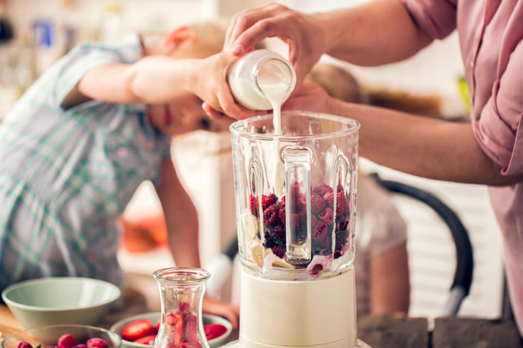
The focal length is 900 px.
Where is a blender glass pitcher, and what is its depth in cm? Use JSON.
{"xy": [296, 194], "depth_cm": 102.9}
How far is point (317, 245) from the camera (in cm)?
105.9
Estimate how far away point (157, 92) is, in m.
1.343
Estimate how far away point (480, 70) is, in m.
1.245
